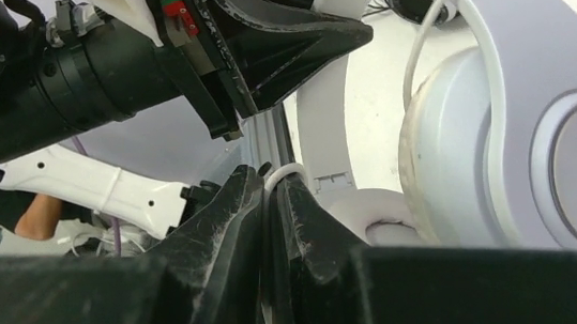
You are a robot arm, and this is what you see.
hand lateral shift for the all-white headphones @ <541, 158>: 7.4 cm to the right
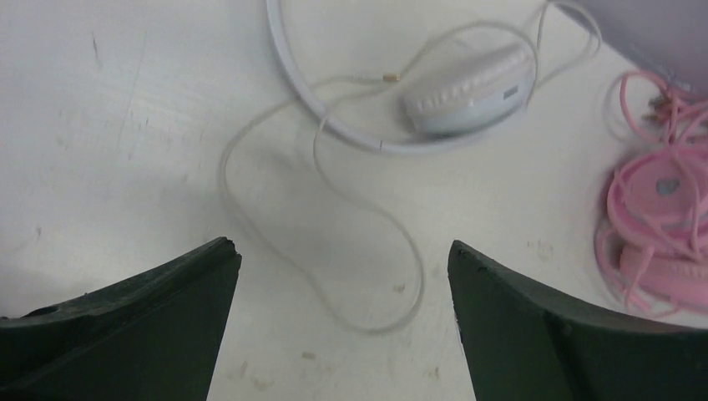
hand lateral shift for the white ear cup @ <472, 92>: 7.8 cm to the right
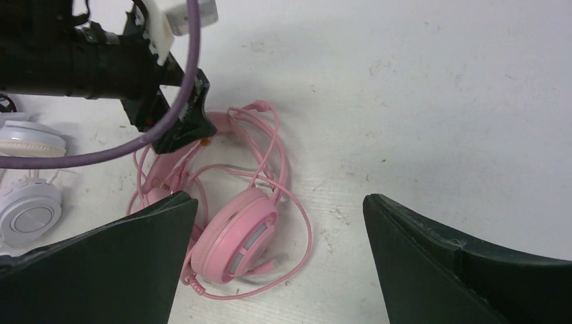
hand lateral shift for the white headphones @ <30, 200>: 33.9 cm to the left
